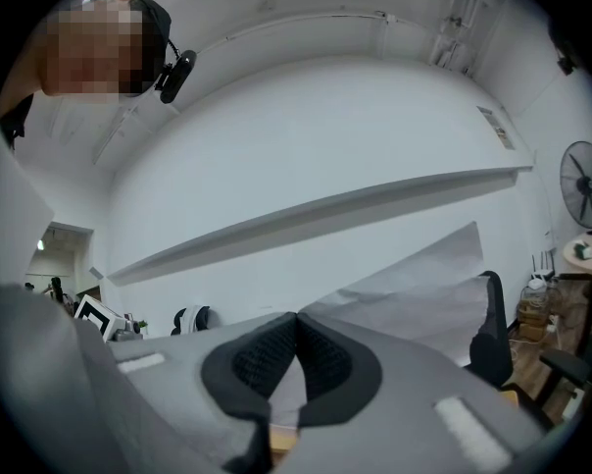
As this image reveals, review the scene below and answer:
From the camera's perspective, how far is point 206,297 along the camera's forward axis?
3.128 ft

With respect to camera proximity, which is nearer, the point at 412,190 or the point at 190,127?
the point at 412,190

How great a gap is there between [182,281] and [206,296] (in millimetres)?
283

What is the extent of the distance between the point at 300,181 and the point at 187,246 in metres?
0.943

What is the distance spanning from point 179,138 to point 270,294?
172.8 cm

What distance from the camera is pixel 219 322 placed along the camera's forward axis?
2.982 feet

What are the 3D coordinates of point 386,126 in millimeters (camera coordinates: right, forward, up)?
(609, 768, 750)

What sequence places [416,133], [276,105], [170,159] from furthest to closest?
[170,159] → [276,105] → [416,133]

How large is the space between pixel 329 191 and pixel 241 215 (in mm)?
503

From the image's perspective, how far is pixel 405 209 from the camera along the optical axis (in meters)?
0.818

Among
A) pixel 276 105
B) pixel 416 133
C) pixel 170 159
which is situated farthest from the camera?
pixel 170 159

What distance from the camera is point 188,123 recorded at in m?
1.149

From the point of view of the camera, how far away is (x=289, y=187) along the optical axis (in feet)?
2.589

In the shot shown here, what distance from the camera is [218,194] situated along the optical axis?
2.857ft

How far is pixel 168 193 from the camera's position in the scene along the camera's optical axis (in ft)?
3.243

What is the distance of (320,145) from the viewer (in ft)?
2.658

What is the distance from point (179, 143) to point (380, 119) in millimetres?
1766

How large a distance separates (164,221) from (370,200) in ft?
4.973

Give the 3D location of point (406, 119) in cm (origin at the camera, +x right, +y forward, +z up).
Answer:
(79.9, 75.6, 86.1)

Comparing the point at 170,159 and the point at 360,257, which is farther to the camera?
the point at 170,159

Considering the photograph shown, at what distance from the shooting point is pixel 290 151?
836mm

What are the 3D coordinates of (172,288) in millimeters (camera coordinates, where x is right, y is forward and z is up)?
(-1083, 1028, -441)
